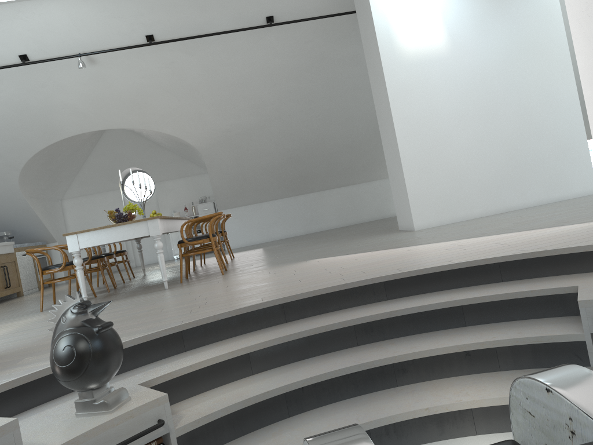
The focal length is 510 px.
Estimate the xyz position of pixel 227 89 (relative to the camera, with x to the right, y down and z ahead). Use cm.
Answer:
(-122, -207, 904)

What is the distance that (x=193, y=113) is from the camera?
9297 millimetres

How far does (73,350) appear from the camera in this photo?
2.28 meters

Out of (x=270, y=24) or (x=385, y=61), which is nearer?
(x=385, y=61)

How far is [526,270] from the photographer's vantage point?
11.1 feet

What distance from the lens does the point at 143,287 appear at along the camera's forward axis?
640cm

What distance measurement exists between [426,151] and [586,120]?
284 inches

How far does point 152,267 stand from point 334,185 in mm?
4411

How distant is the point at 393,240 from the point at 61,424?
439 centimetres

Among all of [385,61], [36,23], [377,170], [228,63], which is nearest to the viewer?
[385,61]

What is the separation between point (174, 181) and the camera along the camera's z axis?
12258mm

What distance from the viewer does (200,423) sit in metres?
2.52

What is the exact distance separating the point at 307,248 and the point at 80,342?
17.5 feet

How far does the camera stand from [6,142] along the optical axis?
8899 millimetres

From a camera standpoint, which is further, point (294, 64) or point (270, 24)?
point (294, 64)

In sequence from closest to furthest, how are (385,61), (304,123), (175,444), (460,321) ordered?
1. (175,444)
2. (460,321)
3. (385,61)
4. (304,123)

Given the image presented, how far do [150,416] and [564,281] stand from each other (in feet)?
8.10

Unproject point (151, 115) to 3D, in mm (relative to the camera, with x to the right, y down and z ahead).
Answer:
(-2575, -1634, 9112)

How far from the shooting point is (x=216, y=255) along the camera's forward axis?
19.7ft

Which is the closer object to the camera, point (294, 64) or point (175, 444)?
point (175, 444)

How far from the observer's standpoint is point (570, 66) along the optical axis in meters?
7.12

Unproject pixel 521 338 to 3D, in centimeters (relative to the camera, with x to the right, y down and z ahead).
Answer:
(122, 71, 278)

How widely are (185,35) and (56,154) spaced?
3.87m
